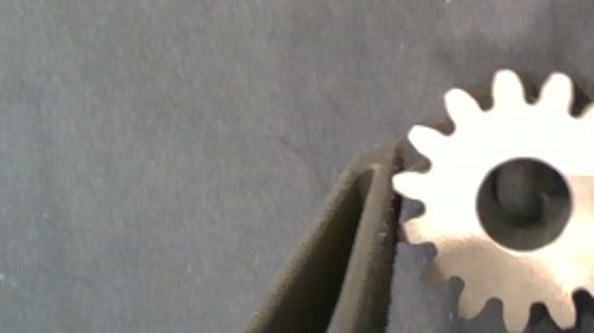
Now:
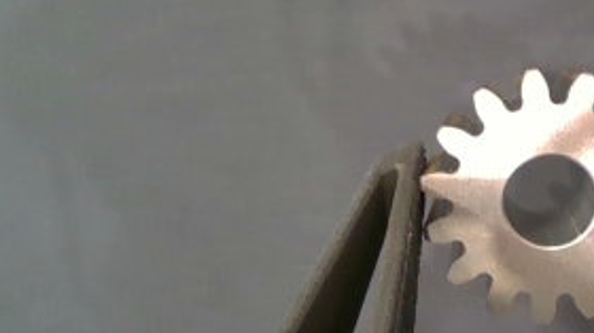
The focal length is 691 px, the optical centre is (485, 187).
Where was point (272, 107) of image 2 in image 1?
[457, 54]
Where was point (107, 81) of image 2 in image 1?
out of view
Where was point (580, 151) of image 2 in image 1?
moved
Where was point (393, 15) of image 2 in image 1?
out of view
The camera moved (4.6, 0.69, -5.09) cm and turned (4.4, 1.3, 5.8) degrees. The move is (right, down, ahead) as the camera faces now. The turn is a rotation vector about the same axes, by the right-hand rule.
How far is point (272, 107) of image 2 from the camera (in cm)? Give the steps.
In image 1: (457, 54)
Lens distortion: small
With the camera's turn undone = (457, 54) rotated by (-4.4, -1.3, -5.8) degrees = (431, 112)
Disparity in x = 431 - 272 = 159 px
Pixels from centre = 431 - 485 = -54 px
Depth = (focal length × move right - pixels from centre × move ahead) / disparity = (691 × 4.6 - (-54) × (-5.09)) / 159 = (3178.6 - 274.86) / 159 = 2903.74 / 159 = 18.3 cm
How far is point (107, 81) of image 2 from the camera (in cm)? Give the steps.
In image 1: out of view, so can't triangulate
Depth ≈ 18.4 cm
